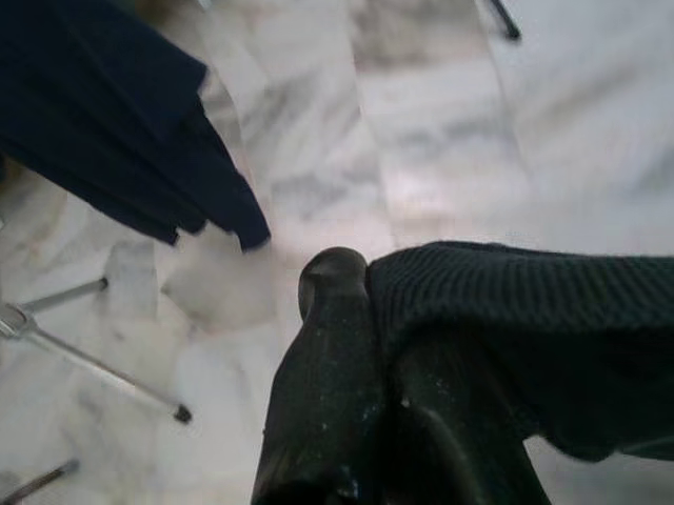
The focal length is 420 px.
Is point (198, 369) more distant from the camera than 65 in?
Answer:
no
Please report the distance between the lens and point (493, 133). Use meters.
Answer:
It's roughly 0.808 m from the lens.
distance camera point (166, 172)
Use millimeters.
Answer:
Estimated at 555 mm.
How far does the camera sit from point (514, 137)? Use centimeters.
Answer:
It's roughly 79.3 cm from the lens.
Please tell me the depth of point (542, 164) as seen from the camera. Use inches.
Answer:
Close to 30.0 in.
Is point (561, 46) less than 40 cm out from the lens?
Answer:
no
